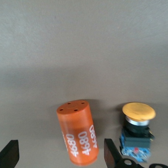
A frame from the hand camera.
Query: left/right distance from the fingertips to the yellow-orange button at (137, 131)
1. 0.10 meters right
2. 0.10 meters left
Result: 1. 0.10 meters right
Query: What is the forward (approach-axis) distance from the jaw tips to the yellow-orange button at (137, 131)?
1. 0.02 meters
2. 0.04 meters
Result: 1. 0.02 meters
